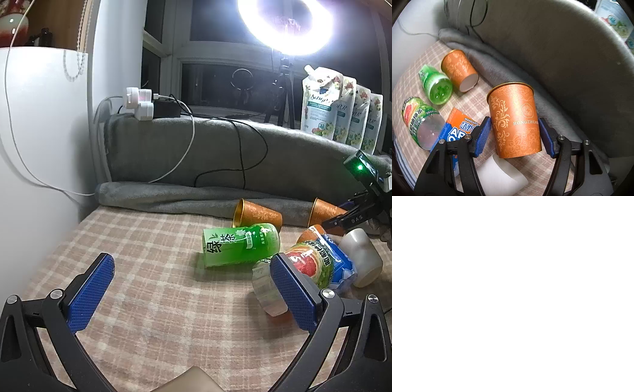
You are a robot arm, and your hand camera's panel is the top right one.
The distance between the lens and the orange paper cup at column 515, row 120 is 0.083 metres.
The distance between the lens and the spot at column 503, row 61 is 0.262 metres.
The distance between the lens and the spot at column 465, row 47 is 0.299 metres.
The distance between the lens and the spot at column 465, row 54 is 0.289 metres.
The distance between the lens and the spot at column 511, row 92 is 0.093 metres.
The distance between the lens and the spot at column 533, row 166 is 0.216 metres.
